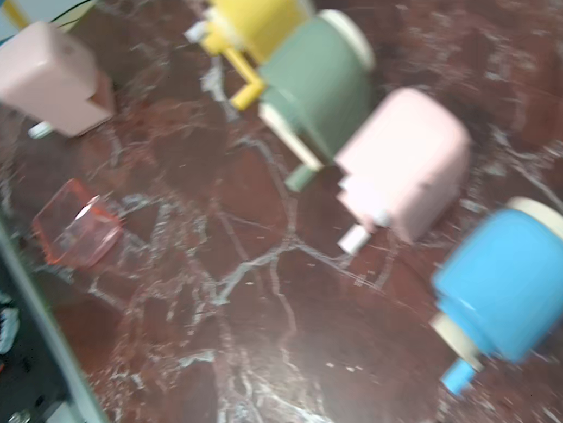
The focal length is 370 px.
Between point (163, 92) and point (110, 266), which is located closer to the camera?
point (110, 266)

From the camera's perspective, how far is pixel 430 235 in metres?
0.254

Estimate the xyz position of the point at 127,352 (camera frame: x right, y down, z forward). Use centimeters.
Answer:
(-12.5, 11.2, 34.0)

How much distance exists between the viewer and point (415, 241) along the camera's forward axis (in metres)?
0.254

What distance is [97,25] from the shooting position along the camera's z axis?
0.502 meters

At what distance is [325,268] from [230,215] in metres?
0.101

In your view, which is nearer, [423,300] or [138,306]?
[423,300]

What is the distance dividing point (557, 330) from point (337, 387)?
6.01 inches

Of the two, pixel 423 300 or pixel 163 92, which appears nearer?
pixel 423 300

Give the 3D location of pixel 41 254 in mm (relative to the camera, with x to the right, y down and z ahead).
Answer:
(-226, 41, 420)

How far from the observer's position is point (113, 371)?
340 millimetres

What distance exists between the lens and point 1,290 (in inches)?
16.23

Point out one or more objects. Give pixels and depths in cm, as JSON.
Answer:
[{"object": "blue sharpener", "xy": [511, 280], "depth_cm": 15.1}]

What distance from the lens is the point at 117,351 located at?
345 millimetres

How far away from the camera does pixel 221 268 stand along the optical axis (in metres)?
0.325

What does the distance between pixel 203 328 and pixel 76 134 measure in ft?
0.828

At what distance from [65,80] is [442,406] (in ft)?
1.330

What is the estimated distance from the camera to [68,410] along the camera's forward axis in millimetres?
347
